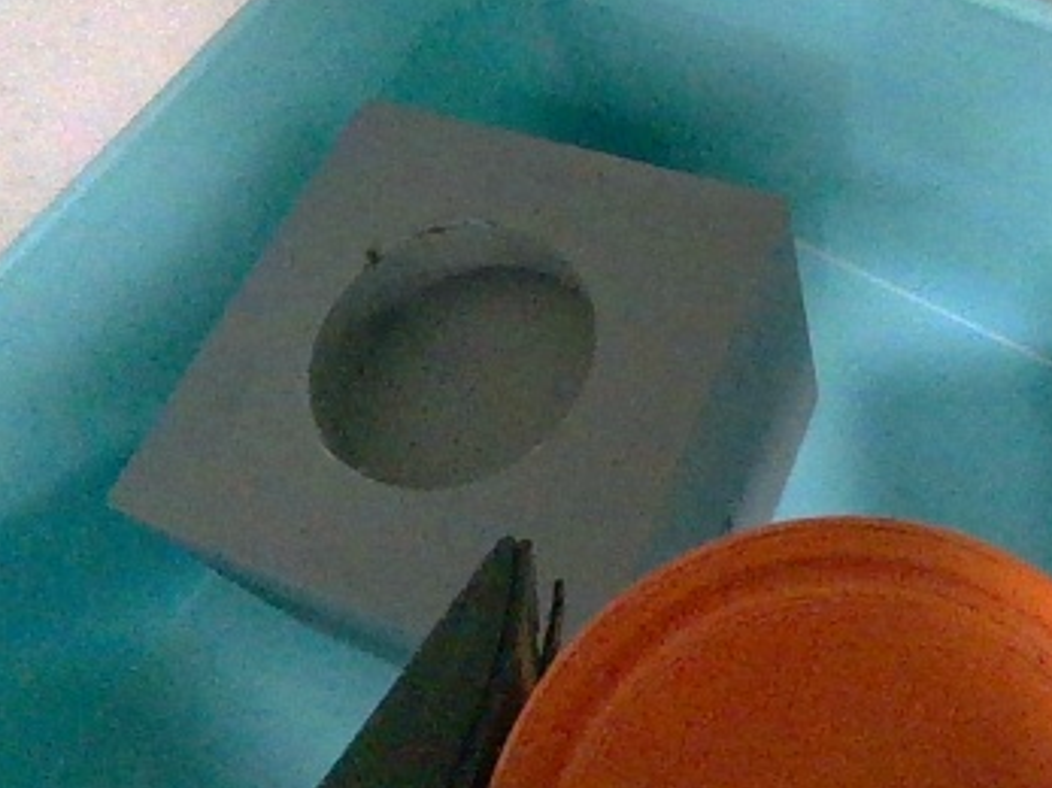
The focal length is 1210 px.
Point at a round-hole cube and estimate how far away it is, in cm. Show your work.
Location: (477, 380)
Endpoints: (391, 640), (576, 153)
Apparent size = sqrt((576 - 391)^2 + (640 - 153)^2) = 521 px
Real size ≈ 9.4 cm
Depth = focal length * real size / apparent size = 1210 * 9.4 / 521 = 21.8 cm
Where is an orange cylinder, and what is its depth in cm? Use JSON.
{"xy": [865, 774], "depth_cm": 7.1}
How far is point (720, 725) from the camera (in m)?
0.073
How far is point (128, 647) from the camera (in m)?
0.269
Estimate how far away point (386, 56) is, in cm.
26.6
